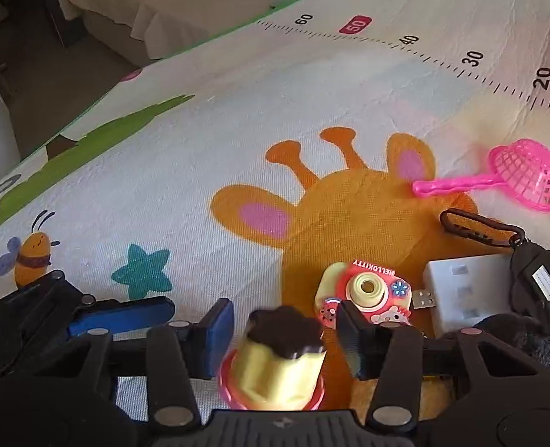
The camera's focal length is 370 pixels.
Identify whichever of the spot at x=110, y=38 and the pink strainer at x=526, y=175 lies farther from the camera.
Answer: The spot at x=110, y=38
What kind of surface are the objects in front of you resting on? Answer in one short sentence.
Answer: They are resting on a pale mat printed with colourful cartoon pictures.
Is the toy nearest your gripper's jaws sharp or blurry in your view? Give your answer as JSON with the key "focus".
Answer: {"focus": "blurry"}
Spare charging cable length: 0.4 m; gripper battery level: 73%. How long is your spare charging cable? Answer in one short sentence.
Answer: The spare charging cable is 0.4 m long.
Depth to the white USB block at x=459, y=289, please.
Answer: 0.202 metres
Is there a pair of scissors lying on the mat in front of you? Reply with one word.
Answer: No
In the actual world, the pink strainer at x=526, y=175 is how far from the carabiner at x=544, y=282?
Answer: 0.107 metres
